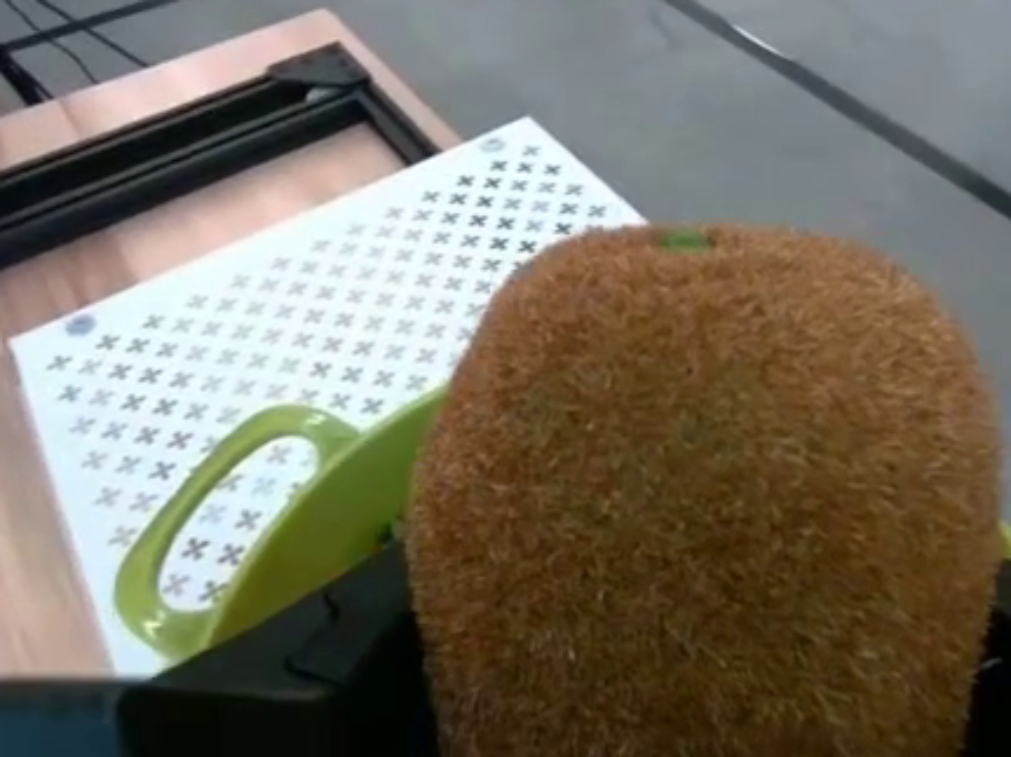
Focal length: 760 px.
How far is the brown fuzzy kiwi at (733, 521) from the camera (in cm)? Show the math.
True size ≈ 5.2 cm
Edge pixels: (406, 521), (998, 521)
Apparent size = 998 - 406 = 592 px
Distance from the camera = focal length · true size / apparent size = 760 · 5.2 / 592 = 6.7 cm
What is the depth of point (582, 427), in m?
0.064
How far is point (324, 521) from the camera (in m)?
0.147
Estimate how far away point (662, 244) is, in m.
0.072
